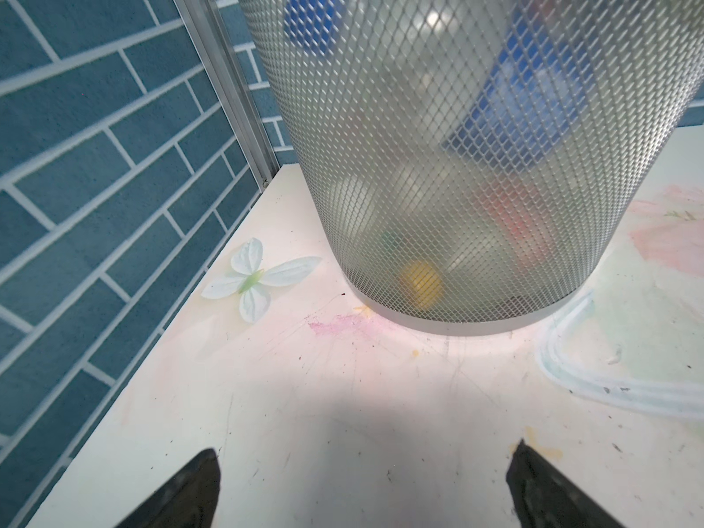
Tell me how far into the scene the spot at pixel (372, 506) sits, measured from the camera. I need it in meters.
0.145
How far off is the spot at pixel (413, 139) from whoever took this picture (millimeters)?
114
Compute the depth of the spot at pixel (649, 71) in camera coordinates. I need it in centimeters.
9.6
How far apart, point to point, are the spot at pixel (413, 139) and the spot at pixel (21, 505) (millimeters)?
362
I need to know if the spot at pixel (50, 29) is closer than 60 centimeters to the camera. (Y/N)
Y
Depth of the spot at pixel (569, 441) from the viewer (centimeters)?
14.5
